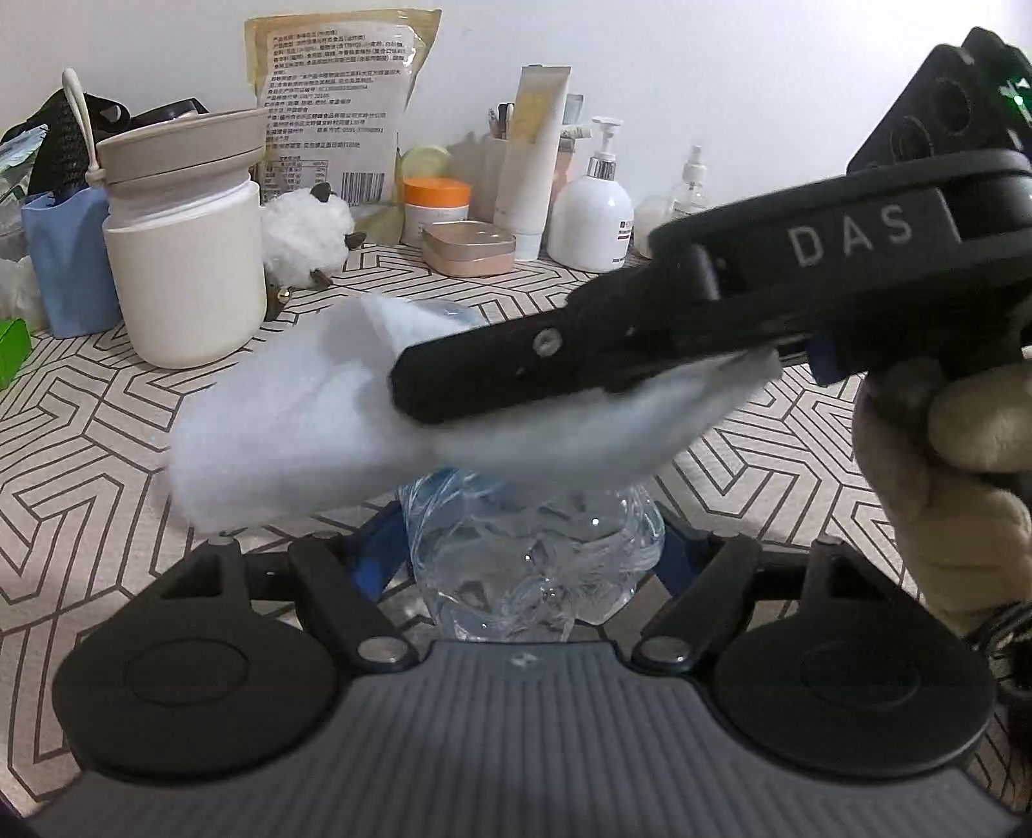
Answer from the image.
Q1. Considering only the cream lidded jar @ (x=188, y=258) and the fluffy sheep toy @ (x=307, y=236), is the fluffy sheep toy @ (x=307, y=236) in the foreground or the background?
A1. The background.

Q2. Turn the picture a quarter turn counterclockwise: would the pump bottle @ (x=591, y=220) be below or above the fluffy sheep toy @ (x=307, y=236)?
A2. Above.

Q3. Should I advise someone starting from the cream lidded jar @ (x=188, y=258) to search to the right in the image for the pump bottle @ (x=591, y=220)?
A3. Yes.

